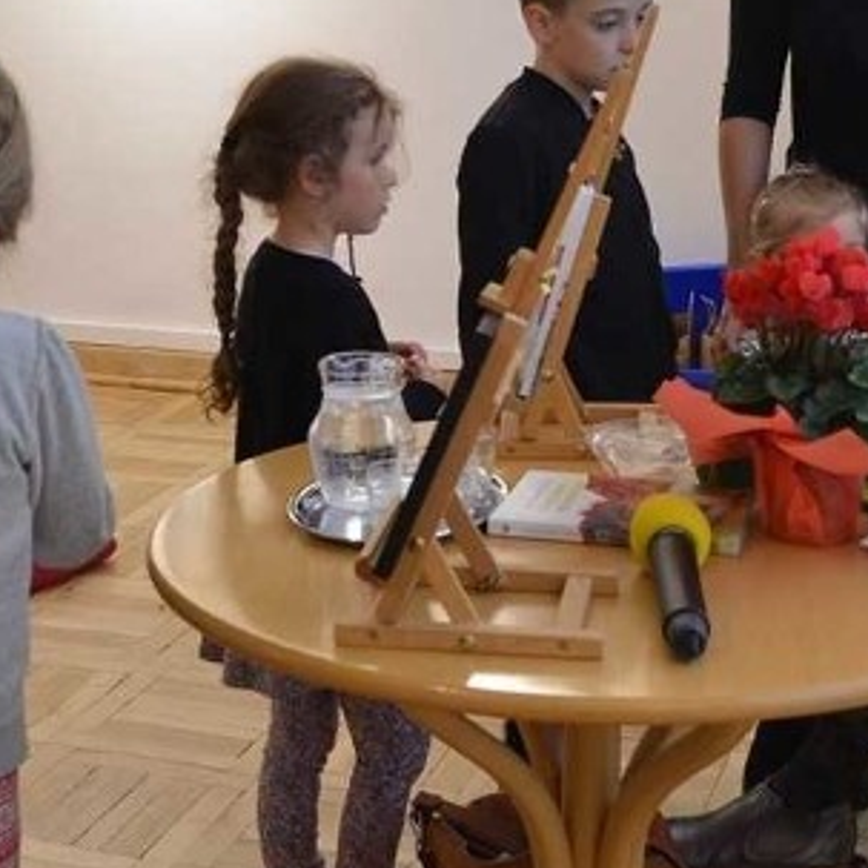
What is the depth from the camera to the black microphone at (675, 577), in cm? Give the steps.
Opposite edges: (675, 492), (674, 661)
Real size across the view: about 13.2 cm
Size in pixels = sqrt((675 - 674)^2 + (661 - 492)^2) = 169 px
Focal length: about 1990 px
Distance from the camera = focal length * real size / size in pixels = 1990 * 13.2 / 169 = 155.4 cm
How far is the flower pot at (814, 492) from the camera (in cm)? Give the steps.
Opposite edges: (753, 490), (863, 490)
Real size across the view: about 9.2 cm
Size in pixels = 863 - 753 = 110 px
Distance from the camera = focal length * real size / size in pixels = 1990 * 9.2 / 110 = 166.4 cm
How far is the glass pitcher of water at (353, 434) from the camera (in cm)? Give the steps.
Opposite edges: (370, 352), (347, 514)
Real size across the view: about 14.3 cm
Size in pixels = sqrt((370 - 347)^2 + (514 - 352)^2) = 164 px
Distance from the camera = focal length * real size / size in pixels = 1990 * 14.3 / 164 = 173.5 cm
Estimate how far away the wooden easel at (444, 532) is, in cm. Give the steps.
Opposite edges: (571, 226), (538, 664)
Real size across the view: about 32.1 cm
Size in pixels = sqrt((571 - 538)^2 + (664 - 226)^2) = 439 px
Distance from the camera = focal length * real size / size in pixels = 1990 * 32.1 / 439 = 145.5 cm
